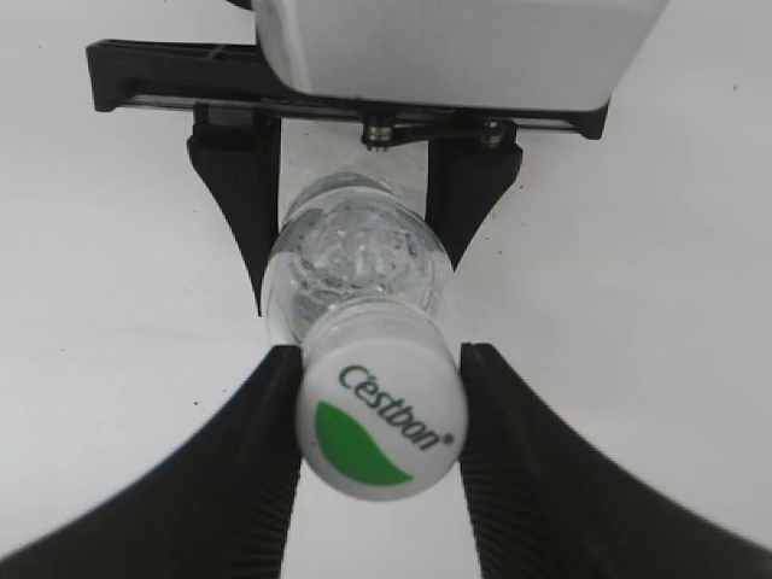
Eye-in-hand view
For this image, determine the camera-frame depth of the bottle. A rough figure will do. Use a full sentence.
From the viewpoint of this photo, the bottle is 152 mm away.
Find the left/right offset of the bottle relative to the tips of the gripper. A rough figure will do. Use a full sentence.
The arm's lateral step to align the jaws with the bottle is 6 mm left.
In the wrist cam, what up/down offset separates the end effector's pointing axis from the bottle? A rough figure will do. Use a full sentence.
Looking through the wrist camera, the vertical separation between the gripper's forward line and the bottle is 9 mm up.
